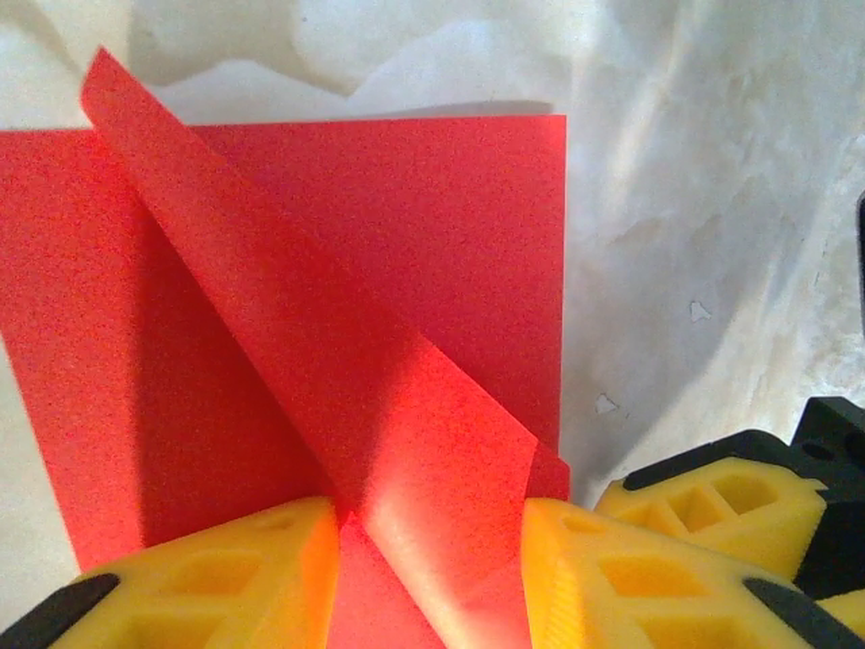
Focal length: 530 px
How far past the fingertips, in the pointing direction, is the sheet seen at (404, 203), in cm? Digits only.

2.2

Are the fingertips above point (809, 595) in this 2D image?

yes

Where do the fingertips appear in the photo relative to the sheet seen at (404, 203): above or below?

below

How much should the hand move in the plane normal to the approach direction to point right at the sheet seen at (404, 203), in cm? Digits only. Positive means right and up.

-0.4, 5.1

